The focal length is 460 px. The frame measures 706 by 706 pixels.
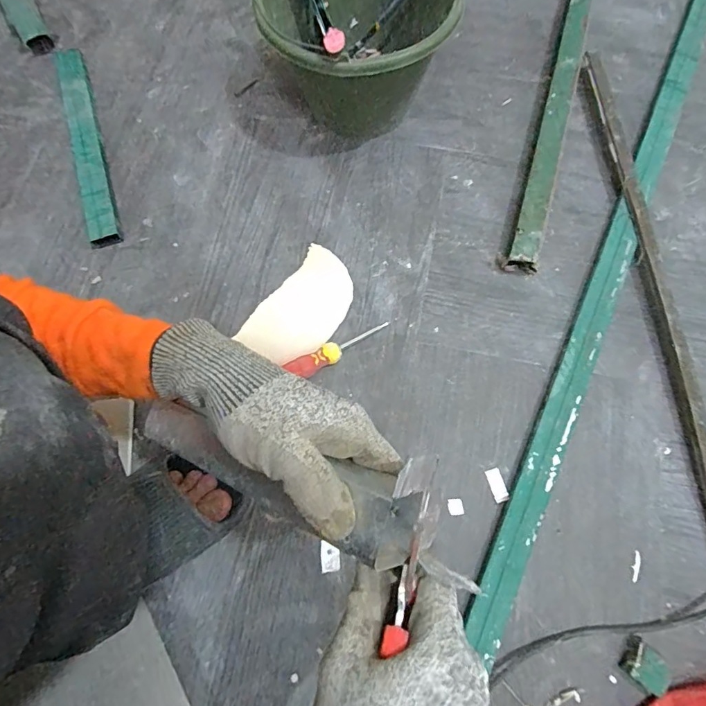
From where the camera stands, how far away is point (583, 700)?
1.548 ft

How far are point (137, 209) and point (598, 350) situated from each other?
25.79 inches

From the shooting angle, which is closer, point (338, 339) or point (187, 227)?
point (338, 339)

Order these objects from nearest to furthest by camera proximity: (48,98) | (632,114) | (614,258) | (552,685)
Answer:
(552,685) → (614,258) → (632,114) → (48,98)

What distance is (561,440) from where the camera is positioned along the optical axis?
523 mm

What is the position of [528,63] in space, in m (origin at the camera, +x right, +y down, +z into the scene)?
(0.282, -0.465, 0.708)

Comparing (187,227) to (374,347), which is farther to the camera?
(187,227)

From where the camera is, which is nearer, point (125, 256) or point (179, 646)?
point (179, 646)

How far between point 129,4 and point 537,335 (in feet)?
2.912

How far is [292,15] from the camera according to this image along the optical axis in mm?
606

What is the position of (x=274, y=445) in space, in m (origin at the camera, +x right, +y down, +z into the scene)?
(-0.042, 0.050, 0.251)

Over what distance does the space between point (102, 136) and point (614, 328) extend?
78.9 centimetres

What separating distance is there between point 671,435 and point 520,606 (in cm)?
26.9

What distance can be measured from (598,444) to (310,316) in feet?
1.248

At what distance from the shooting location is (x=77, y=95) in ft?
2.358

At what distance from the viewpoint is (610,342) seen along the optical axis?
1.862 ft

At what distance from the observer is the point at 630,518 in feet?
1.701

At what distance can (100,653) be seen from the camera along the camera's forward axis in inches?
19.88

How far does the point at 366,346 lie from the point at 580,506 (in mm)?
311

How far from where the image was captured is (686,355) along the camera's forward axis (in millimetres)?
542

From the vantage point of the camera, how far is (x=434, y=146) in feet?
2.201

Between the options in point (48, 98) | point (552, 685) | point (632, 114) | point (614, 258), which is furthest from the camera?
point (48, 98)

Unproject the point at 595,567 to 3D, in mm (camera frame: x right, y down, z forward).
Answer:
(270, 237, 507)
